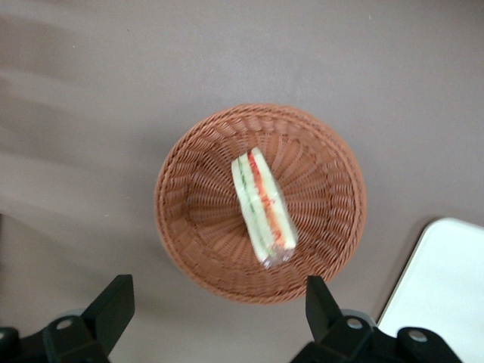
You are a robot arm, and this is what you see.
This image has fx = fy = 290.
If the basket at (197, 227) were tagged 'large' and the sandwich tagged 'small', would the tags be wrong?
No.
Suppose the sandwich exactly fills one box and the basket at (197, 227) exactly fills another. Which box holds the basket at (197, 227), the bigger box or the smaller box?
The bigger box.
